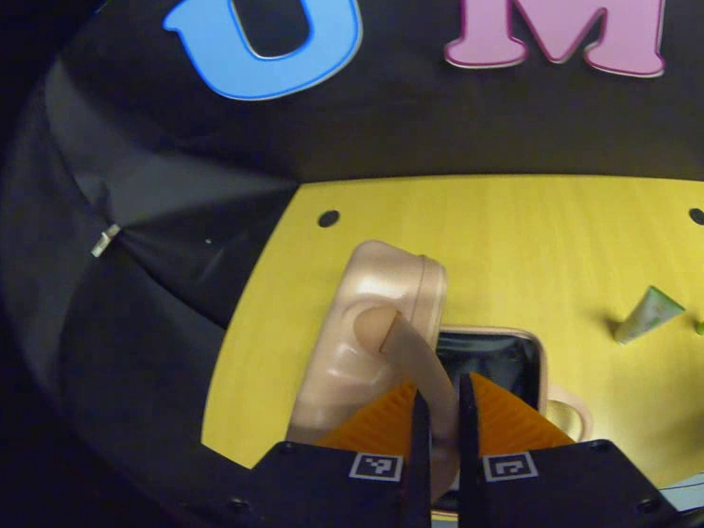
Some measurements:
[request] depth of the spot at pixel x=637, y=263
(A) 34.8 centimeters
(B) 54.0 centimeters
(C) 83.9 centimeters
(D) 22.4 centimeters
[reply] (A) 34.8 centimeters
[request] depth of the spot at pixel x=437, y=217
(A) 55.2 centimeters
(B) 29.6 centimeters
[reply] (A) 55.2 centimeters
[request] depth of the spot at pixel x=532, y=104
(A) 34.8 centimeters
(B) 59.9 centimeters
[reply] (A) 34.8 centimeters
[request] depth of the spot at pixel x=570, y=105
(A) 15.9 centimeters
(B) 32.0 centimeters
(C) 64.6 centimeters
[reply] (B) 32.0 centimeters
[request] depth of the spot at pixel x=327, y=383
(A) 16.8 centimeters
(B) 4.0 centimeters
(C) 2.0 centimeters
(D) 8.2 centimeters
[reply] (A) 16.8 centimeters
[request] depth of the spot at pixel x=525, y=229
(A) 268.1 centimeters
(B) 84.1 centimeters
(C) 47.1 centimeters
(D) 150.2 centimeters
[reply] (C) 47.1 centimeters
